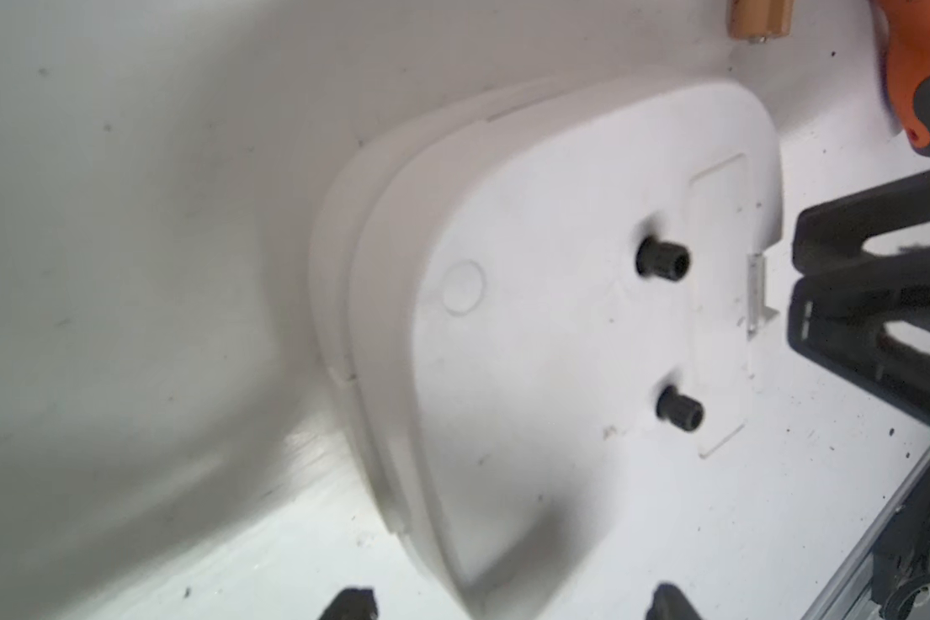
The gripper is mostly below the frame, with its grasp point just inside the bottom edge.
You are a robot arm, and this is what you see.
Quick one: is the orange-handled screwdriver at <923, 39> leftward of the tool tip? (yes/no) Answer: No
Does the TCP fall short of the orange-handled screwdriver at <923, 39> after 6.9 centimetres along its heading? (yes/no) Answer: Yes
